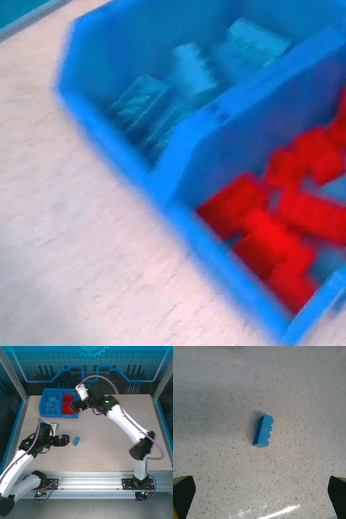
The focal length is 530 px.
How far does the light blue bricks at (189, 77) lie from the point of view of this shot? 516 mm.
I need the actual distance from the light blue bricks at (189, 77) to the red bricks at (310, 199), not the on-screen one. 169 mm.
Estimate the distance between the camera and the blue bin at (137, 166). 432 mm.
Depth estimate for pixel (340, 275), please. 316 mm.
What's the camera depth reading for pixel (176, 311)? 423 mm.
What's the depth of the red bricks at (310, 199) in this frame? 440 mm.
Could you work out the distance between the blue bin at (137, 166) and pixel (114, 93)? 115 mm.
